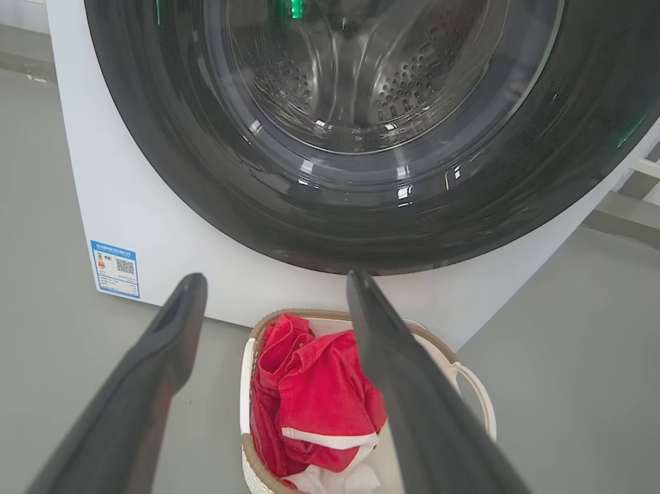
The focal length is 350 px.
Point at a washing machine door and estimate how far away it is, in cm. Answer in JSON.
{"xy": [406, 219], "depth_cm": 40.4}
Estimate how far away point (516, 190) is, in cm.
35.7
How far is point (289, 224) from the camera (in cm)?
42.4
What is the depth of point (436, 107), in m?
0.380
